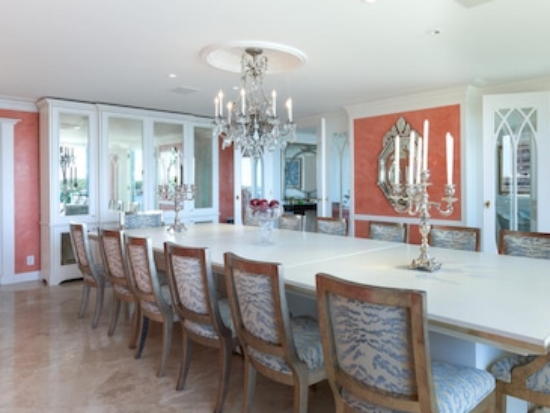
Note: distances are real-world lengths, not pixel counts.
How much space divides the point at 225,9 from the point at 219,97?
74 centimetres

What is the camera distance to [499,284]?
180 centimetres

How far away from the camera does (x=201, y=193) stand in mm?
6971

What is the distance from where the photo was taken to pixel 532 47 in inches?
122

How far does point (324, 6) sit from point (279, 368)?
2.06 metres

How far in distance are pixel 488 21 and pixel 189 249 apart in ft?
7.91

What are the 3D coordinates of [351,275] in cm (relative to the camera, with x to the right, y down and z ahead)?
(40, 34, 211)

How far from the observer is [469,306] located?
1.49 m

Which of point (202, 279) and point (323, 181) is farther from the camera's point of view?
point (323, 181)

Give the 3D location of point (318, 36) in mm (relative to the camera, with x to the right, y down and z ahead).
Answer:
(336, -1261, 3055)

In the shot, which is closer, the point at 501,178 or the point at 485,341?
the point at 485,341

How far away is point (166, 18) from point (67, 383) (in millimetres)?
2365

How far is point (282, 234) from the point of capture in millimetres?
3908

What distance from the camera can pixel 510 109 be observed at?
4.17 metres

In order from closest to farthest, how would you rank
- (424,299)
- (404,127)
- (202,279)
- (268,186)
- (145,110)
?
(424,299) → (202,279) → (404,127) → (145,110) → (268,186)

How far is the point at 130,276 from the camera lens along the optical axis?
310 centimetres

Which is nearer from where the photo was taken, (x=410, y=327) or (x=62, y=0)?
(x=410, y=327)

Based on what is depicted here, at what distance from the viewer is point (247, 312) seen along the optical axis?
78.8 inches

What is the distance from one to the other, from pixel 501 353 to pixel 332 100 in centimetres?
426

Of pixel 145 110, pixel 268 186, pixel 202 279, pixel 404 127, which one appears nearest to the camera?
pixel 202 279

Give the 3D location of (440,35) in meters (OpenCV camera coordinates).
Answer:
(1.23, -1.27, 2.92)

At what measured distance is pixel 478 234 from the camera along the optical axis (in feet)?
9.58

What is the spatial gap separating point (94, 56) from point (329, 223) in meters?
2.54
